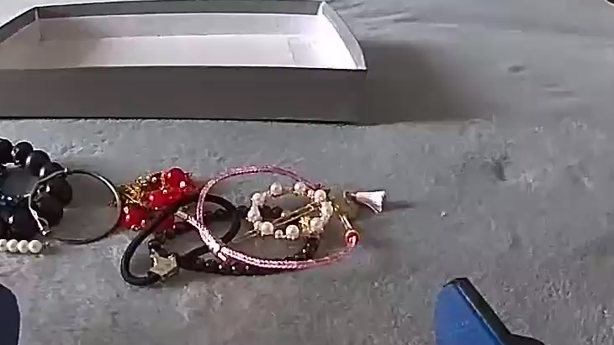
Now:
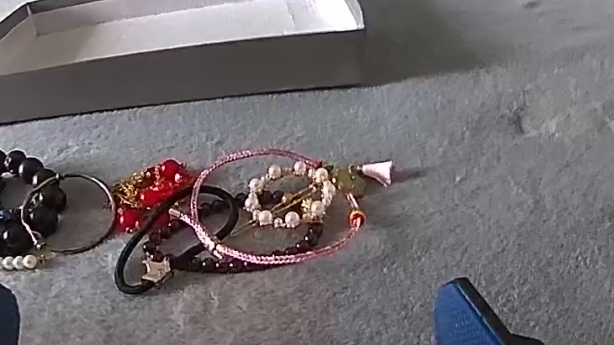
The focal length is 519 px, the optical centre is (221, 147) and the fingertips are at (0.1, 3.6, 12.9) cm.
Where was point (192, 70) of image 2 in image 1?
[196, 89]
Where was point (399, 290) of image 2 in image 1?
[389, 303]
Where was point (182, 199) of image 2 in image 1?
[187, 204]
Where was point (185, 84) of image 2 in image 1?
[189, 102]
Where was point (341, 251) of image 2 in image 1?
[337, 263]
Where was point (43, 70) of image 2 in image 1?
[52, 70]
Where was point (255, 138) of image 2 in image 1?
[256, 158]
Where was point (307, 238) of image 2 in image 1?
[304, 251]
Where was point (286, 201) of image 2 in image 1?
[285, 217]
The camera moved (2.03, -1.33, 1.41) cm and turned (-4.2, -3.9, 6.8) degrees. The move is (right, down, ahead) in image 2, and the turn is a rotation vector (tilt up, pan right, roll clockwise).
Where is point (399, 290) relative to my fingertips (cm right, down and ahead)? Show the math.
Match in image 1: (389, 303)
Lens distortion: significant, but it mostly cancels in the depth
Corrected for the turn = (389, 303) rotated by (4.2, 3.9, -6.8) degrees = (441, 243)
Parallax in y = 243 − 290 = -47 px
Pixels from centre = 243 − 147 = 96 px
Depth = (focal length × move down − pixels from centre × move ahead) / parallax = (519 × (-1.33) − 96 × 1.41) / (-47) = (-690.27 − 135.36) / (-47) = -825.63 / (-47) = 17.6 cm
Right of the camera ≈ 6.5 cm
Down from the camera ≈ 5.2 cm
From the fingertips = (right, down, depth) − fingertips = (6.5, 5.2, 17.6) − (0.1, 3.6, 12.9) = (6.4, 1.6, 4.7) cm
Would closing now pinch that exact spot? no
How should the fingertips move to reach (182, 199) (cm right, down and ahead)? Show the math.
Match in image 1: (187, 204)
Lens distortion: small
Corrected for the turn = (187, 204) rotated by (4.2, 3.9, -6.8) degrees = (227, 167)
Parallax in x = 227 − 182 = 45 px
Pixels from centre = 227 − 221 = 6 px
Depth = (focal length × move right − pixels from centre × move ahead) / parallax = (519 × 2.03 − 6 × 1.41) / 45 = (1053.57 − 8.46) / 45 = 1045.11 / 45 = 23.2 cm
Right of the camera = (x − centre x) × depth / focal length = (182 − 221) × 23.2 / 519 = -1.7 cm
Down from the camera = (y − centre y) × depth / focal length = (199 − 147) × 23.2 / 519 = 2.3 cm
From the fingertips = (right, down, depth) − fingertips = (-1.7, 2.3, 23.2) − (0.1, 3.6, 12.9) = (-1.8, -1.3, 10.3) cm
Would closing now pinch that exact spot? no
